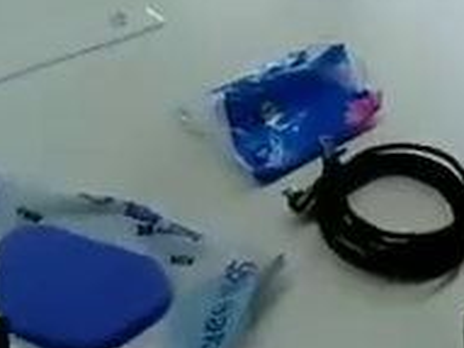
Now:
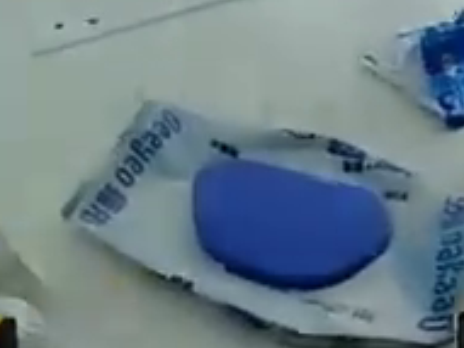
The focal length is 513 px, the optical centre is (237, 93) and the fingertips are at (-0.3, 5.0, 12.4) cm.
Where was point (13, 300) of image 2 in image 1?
out of view
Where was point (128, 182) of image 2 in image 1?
out of view
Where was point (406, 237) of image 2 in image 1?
[184, 304]
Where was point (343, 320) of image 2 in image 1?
out of view
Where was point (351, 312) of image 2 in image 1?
out of view
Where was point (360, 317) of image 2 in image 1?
out of view
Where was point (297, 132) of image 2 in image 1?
[94, 197]
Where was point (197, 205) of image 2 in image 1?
out of view
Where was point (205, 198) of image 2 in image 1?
[3, 265]
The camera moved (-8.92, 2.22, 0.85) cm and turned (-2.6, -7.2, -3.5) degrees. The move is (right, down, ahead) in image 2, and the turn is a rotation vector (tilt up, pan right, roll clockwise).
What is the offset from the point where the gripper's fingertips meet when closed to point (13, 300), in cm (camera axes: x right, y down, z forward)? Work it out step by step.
Match in image 1: out of view, so can't triangulate
Depth by eye: about 19.3 cm
Right of the camera: about -9.7 cm
Down from the camera: about 8.9 cm
Offset = (right, down, depth) - fingertips = (-9.7, 8.9, 19.3) - (-0.3, 5.0, 12.4) = (-9.4, 3.9, 6.9) cm
Is that point where the fingertips would close? no
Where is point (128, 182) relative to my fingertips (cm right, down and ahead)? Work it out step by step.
Match in image 1: out of view, so can't triangulate
Depth by eye: about 28.3 cm
Right of the camera: about -6.2 cm
Down from the camera: about 5.0 cm
Offset = (right, down, depth) - fingertips = (-6.2, 5.0, 28.3) - (-0.3, 5.0, 12.4) = (-5.9, 0.0, 15.9) cm
Is that point where the fingertips would close? no
